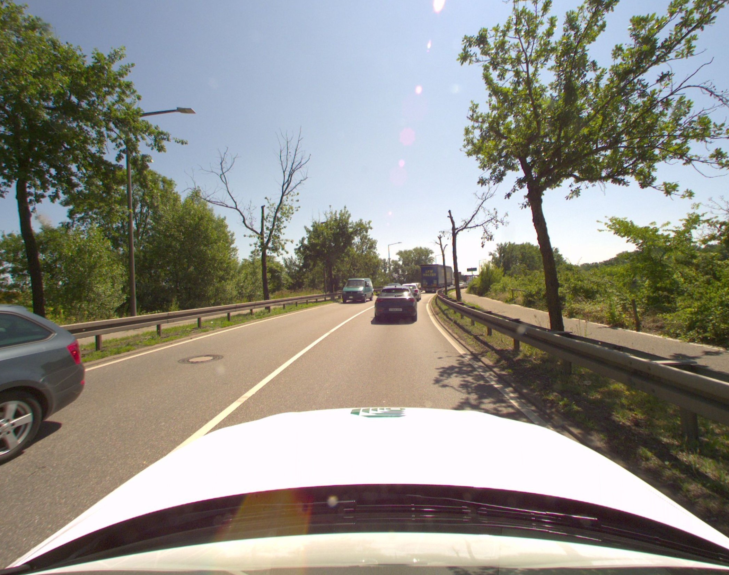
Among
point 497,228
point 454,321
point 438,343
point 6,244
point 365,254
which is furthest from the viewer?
point 365,254

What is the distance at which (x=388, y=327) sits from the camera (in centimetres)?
1170

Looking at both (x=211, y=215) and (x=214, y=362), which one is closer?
(x=214, y=362)

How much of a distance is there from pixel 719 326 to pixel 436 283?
4014 centimetres

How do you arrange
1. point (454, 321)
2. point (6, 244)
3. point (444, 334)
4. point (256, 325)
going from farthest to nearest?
point (6, 244) > point (256, 325) > point (454, 321) > point (444, 334)

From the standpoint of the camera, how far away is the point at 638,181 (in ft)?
24.4

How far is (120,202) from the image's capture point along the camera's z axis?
27.9 ft

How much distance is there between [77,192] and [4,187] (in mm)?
1170

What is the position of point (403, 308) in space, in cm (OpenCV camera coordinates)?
(146, 77, 1271)

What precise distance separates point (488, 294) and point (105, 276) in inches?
922

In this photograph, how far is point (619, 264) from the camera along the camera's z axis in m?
11.6

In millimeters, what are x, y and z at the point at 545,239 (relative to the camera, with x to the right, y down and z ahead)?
(3602, -943, 6599)

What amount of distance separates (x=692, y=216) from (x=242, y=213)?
18.2m

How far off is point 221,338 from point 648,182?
11.5 m

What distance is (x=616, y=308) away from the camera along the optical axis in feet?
29.9

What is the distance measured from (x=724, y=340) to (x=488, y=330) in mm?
4424

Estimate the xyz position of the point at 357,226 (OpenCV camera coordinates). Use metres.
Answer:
(-0.73, -5.54, 30.82)

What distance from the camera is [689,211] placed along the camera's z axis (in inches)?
359

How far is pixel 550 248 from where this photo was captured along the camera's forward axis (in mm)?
6624

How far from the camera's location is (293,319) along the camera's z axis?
1509 centimetres

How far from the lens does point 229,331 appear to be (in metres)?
11.2

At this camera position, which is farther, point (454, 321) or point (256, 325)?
point (256, 325)
